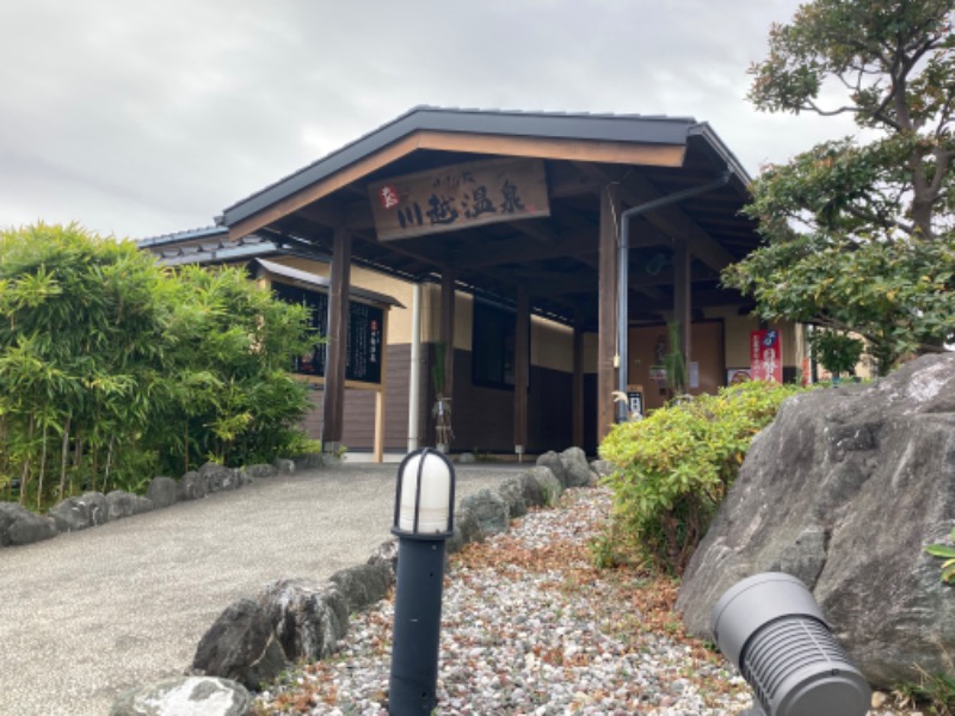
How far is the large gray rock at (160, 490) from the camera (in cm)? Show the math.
Edge pixels: (145, 493), (179, 492)
Physical size ~ 30.1 cm
Size in the image = sqrt((179 - 145)**2 + (493 - 492)**2) = 34 px
Focal length ~ 740 px
Depth = focal length * physical size / size in the image = 740 * 30.1 / 34 = 655.1 cm
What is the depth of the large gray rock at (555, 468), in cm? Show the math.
Edge pixels: (536, 459), (566, 485)
Physical size ~ 36.5 cm
Size in the image = sqrt((566 - 536)**2 + (485 - 459)**2) = 40 px
Depth = focal length * physical size / size in the image = 740 * 36.5 / 40 = 675.2 cm
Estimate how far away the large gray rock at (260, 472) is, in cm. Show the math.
Edge pixels: (245, 473), (276, 469)
Physical size ~ 32.9 cm
Size in the image = sqrt((276 - 245)**2 + (473 - 469)**2) = 31 px
Depth = focal length * physical size / size in the image = 740 * 32.9 / 31 = 785.4 cm
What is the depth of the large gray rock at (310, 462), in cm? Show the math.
Edge pixels: (293, 462), (324, 459)
Physical size ~ 35.6 cm
Size in the image = sqrt((324 - 293)**2 + (462 - 459)**2) = 31 px
Depth = focal length * physical size / size in the image = 740 * 35.6 / 31 = 849.8 cm
